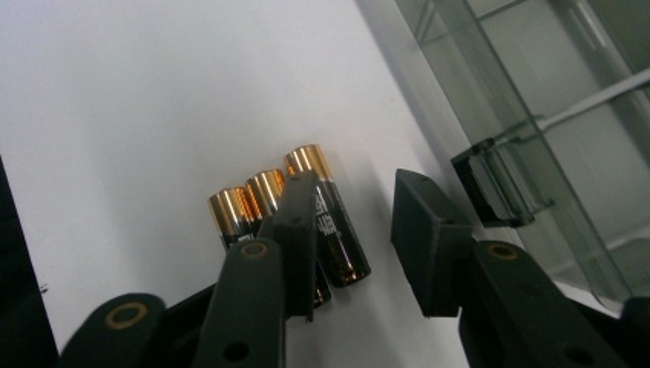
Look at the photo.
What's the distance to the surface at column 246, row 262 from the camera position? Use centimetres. Relative to the camera, the surface at column 246, row 262 sits at a depth of 6.6 cm.
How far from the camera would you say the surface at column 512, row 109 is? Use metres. From where the picture was taken, the surface at column 512, row 109 is about 0.085 m away.
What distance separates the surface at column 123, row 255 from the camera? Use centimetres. The depth of the surface at column 123, row 255 is 12.8 cm.
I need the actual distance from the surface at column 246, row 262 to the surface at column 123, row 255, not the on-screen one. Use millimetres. The vector from the surface at column 246, row 262 to the surface at column 123, row 255 has a length of 89 mm.
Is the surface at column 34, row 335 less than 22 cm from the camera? yes
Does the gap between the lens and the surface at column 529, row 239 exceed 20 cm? no
